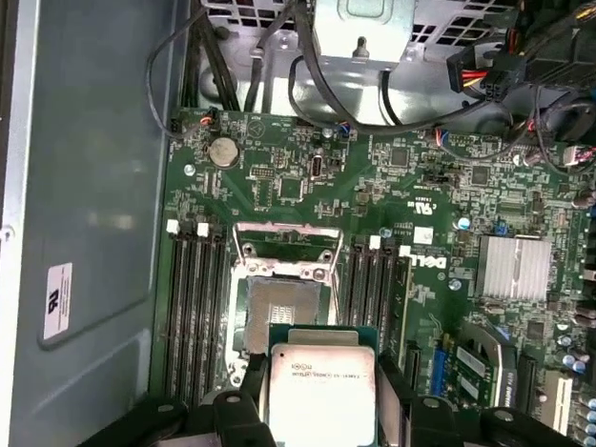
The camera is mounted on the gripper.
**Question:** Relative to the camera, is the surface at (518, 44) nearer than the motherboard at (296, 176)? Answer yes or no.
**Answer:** Yes

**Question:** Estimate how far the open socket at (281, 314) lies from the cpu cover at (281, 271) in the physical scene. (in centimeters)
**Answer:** About 3.0cm

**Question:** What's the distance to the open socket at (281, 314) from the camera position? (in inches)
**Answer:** About 10.3in

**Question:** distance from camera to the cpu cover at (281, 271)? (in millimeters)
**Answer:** About 259mm

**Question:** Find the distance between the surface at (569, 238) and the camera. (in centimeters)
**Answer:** About 26.7cm

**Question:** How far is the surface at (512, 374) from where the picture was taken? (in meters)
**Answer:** About 0.199m

